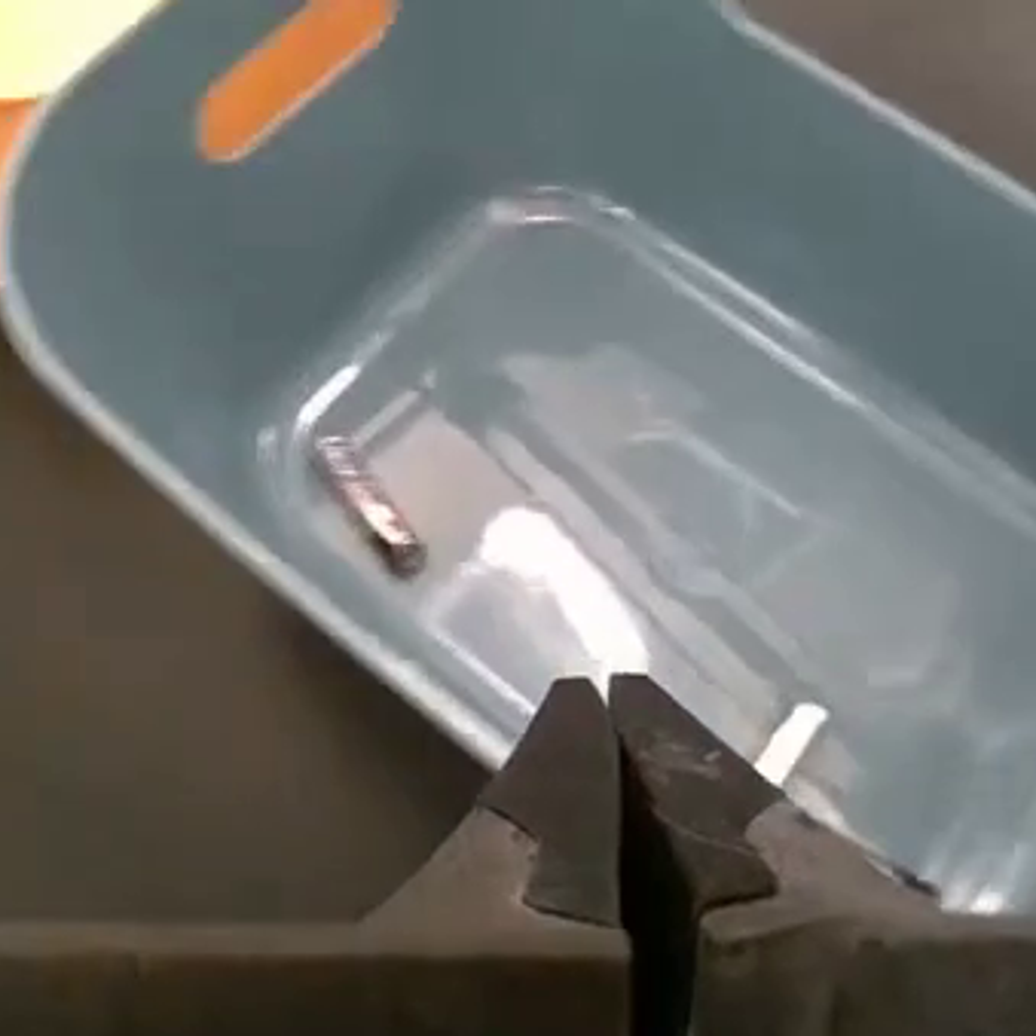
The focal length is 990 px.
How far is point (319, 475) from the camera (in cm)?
28.5
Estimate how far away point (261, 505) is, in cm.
27.9
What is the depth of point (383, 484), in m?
0.284
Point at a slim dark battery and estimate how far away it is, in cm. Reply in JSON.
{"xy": [359, 490], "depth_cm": 27.9}
